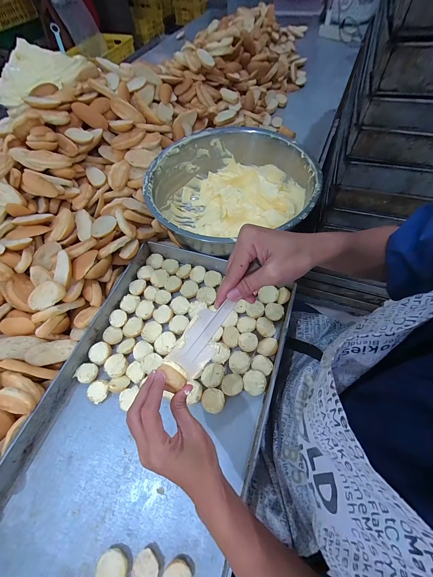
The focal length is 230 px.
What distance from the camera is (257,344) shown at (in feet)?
1.497

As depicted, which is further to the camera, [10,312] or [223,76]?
[223,76]

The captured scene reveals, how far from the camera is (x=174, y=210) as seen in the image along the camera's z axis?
64.3cm

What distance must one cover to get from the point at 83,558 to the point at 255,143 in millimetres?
881

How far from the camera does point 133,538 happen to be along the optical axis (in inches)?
13.59

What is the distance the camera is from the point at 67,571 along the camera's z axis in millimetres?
332

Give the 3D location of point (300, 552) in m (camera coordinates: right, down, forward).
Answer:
(0.123, 0.385, 0.341)

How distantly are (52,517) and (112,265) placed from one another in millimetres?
445

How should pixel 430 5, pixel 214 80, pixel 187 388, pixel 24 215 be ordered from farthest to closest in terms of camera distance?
pixel 214 80 → pixel 24 215 → pixel 430 5 → pixel 187 388

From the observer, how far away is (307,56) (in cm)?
124.8

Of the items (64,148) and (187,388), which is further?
(64,148)

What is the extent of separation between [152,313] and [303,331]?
331mm

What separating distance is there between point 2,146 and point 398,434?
89.2cm

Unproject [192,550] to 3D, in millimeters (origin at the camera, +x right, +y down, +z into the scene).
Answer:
(-34, 374, 334)

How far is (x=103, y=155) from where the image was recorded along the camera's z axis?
592 millimetres

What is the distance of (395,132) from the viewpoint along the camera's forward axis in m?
0.425

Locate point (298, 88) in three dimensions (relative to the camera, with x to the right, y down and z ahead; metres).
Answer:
(0.371, -0.901, 1.056)

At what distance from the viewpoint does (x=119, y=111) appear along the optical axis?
2.009 feet

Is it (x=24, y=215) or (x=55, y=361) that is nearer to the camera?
(x=55, y=361)

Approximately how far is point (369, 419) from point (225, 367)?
28.1cm

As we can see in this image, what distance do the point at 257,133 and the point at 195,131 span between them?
0.702ft

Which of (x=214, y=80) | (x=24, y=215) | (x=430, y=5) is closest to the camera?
(x=430, y=5)

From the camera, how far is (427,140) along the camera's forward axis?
42.0cm
